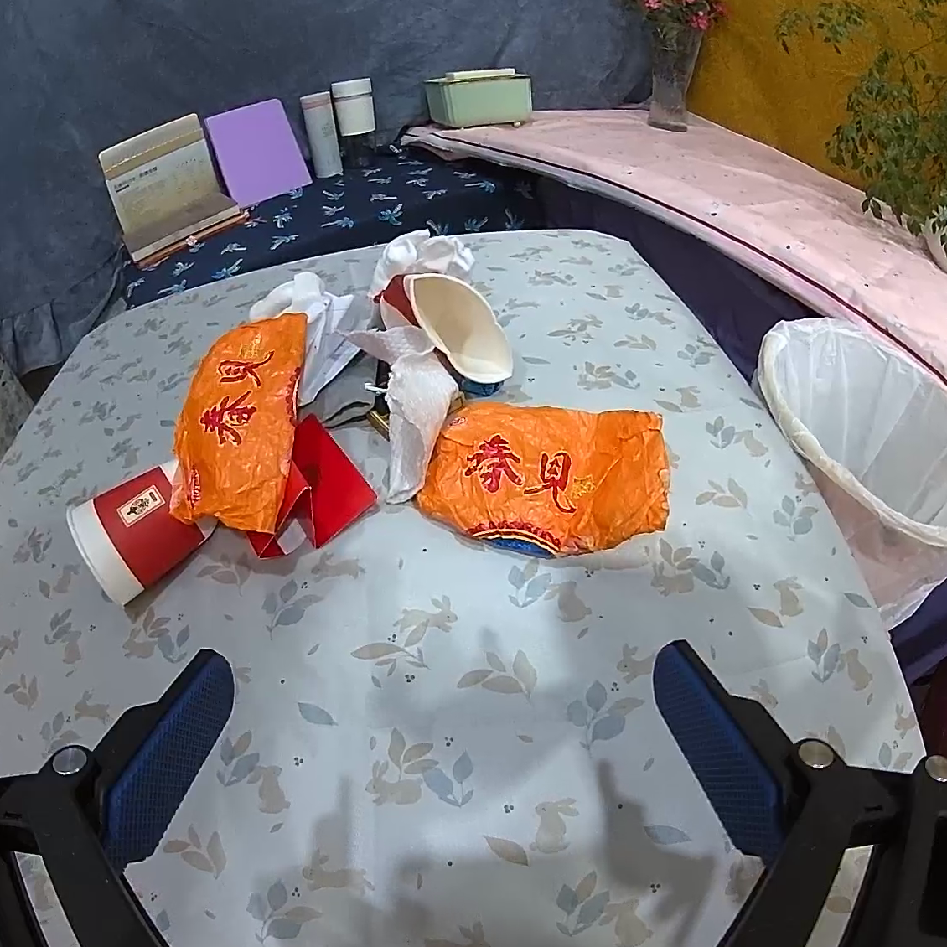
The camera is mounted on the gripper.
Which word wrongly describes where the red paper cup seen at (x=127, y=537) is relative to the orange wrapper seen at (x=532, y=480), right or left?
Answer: right
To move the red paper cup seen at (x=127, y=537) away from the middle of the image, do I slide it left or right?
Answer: left
